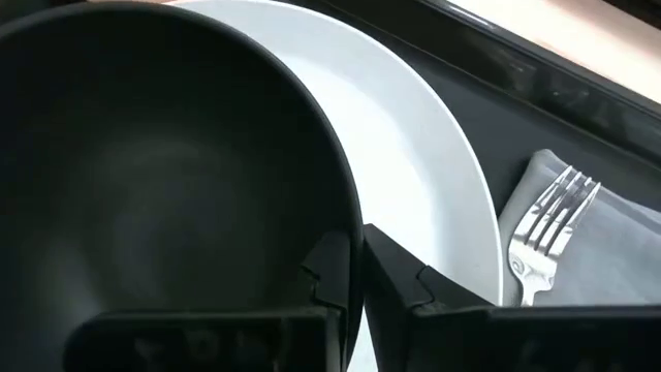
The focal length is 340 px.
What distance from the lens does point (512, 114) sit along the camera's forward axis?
0.656 feet

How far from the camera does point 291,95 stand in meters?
0.113

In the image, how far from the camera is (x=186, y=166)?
0.470 feet

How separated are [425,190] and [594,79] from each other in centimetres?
11.0

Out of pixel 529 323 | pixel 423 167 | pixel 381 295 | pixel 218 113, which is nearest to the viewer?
pixel 529 323

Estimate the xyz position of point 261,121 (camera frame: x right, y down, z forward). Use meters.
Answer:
(-0.025, -0.025, 0.129)

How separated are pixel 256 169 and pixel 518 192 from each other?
14.7 centimetres

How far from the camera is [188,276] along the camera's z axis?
13.9 centimetres

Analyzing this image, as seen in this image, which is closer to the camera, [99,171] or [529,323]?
[529,323]

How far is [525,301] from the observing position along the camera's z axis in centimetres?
17.5

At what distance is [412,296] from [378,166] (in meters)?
0.123

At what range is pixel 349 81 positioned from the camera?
7.38 inches

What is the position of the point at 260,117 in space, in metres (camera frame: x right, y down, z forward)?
(-0.026, -0.026, 0.128)

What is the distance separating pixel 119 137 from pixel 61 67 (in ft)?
0.105

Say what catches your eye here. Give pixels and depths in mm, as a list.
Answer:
- grey napkin (594, 258): 183 mm
- fork (542, 233): 184 mm
- black bowl (155, 165): 142 mm

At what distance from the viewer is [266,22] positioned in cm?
18.1

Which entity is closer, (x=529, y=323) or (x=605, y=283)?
(x=529, y=323)

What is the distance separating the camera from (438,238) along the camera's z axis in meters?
0.173
